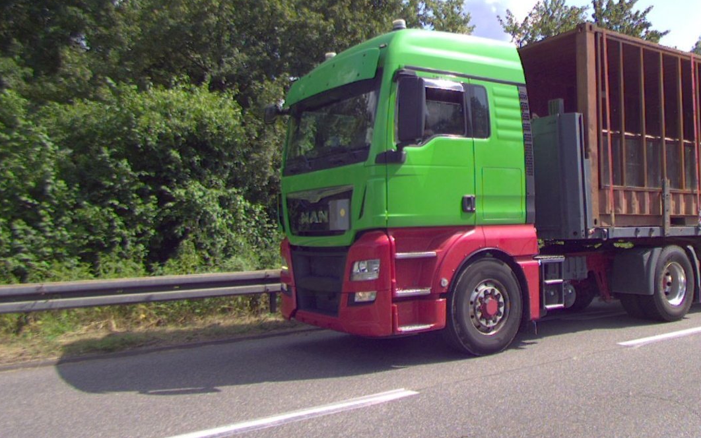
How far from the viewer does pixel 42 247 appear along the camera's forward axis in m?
11.3

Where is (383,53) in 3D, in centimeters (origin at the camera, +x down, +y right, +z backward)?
(-163, 35, -665)

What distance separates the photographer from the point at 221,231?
13.0 metres

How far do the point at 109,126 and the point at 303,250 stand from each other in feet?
19.7

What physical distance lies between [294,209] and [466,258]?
2315mm

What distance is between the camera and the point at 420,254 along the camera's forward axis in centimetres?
667

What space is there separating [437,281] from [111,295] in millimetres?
4137

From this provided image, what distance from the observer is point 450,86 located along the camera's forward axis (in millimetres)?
7462

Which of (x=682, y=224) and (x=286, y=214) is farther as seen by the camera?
(x=682, y=224)

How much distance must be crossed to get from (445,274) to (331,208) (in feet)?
4.75

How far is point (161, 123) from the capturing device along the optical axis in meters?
13.0

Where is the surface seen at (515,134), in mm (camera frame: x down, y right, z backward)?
(-935, 1900, -7329)

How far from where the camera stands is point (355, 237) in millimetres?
6882

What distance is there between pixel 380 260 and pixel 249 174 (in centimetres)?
805

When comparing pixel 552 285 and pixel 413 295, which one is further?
pixel 552 285

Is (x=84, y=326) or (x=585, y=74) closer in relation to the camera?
(x=585, y=74)

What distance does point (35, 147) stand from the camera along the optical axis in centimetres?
1258

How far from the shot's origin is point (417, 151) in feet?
21.8

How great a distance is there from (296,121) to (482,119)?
2597 millimetres

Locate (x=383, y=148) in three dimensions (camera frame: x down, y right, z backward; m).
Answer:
(-0.68, 0.35, -6.53)

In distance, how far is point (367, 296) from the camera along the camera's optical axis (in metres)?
6.76

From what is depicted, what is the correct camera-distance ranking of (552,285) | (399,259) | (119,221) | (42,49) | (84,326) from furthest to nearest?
(42,49) → (119,221) → (84,326) → (552,285) → (399,259)

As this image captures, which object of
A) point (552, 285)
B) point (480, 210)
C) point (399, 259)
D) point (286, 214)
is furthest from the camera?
point (286, 214)
